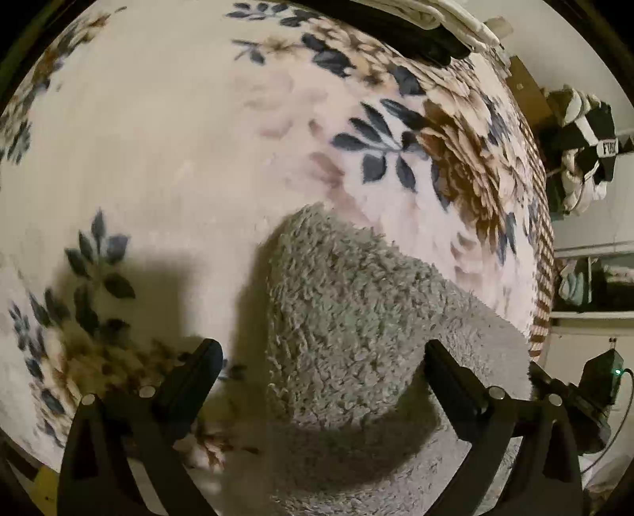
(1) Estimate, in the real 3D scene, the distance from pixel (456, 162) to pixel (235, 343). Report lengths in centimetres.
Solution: I'd say 23 cm.
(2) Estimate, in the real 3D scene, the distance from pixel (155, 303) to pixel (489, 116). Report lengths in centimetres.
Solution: I'd say 42 cm.
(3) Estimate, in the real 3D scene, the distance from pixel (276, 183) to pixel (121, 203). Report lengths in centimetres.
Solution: I'd say 8 cm.
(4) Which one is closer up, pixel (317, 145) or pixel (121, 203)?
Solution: Pretty sure it's pixel (121, 203).
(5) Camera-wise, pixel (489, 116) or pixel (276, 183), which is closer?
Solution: That would be pixel (276, 183).
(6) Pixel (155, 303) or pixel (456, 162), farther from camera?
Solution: Pixel (456, 162) sits farther back.
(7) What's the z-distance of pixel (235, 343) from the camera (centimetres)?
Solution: 11 cm or so.
